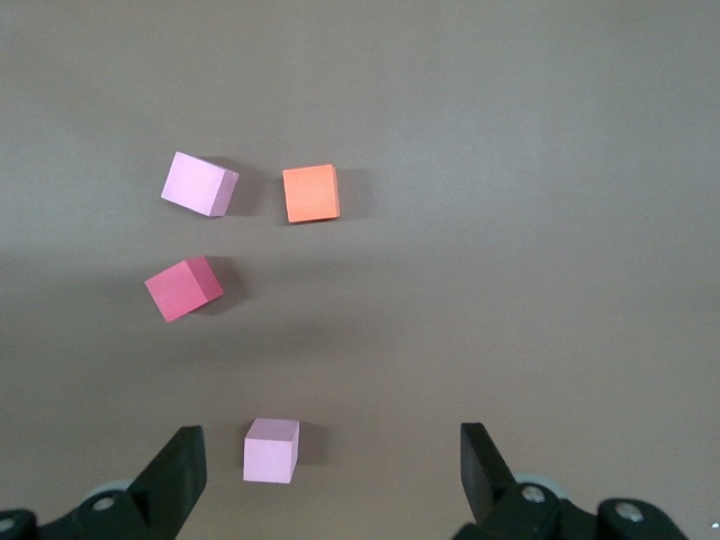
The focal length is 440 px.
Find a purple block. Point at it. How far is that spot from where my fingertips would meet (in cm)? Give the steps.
Where the fingertips would meet: at (333, 430), depth ≈ 16.4 cm
Purple block: at (271, 439), depth ≈ 56.8 cm
Ahead = object depth - fingertip depth = 56.8 - 16.4 = 40.4 cm
Right of the fingertips ≈ -10.8 cm
Down from the fingertips ≈ 16.0 cm
Total distance = √(ahead² + right² + down²) = √(40.4² + (-10.8)² + 16.0²) = 44.8 cm
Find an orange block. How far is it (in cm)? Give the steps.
Position in the image: (311, 186)
Edges: (308, 166), (314, 220)
Size in the image = √((314 - 308)² + (220 - 166)²) = 54 px
Real size ≈ 6.3 cm
Depth = focal length · real size / size in the image = 440 · 6.3 / 54 = 51.3 cm
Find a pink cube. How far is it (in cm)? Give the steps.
Position in the image: (200, 186)
Edges: (169, 174), (229, 197)
Size in the image = √((229 - 169)² + (197 - 174)²) = 64 px
Real size ≈ 7.6 cm
Depth = focal length · real size / size in the image = 440 · 7.6 / 64 = 52.2 cm
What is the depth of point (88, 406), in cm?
62.5
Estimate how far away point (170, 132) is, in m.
0.570
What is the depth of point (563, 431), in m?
0.610
